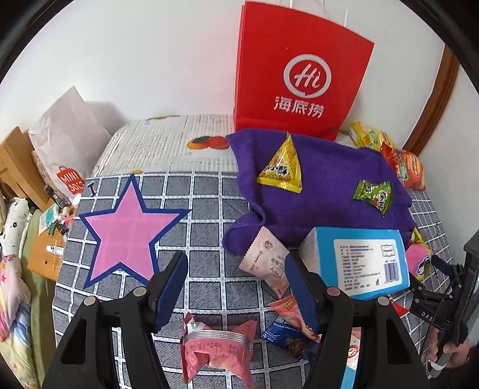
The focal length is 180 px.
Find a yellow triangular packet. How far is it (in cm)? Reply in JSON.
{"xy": [283, 168], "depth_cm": 26.0}
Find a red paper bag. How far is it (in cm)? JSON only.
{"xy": [299, 78], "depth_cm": 23.1}
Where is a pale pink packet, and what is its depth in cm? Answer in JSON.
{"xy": [266, 263], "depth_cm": 18.3}
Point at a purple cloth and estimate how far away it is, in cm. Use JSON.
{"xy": [323, 185], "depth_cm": 29.3}
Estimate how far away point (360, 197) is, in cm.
27.3
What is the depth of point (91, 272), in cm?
18.2
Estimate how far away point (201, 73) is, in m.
0.318
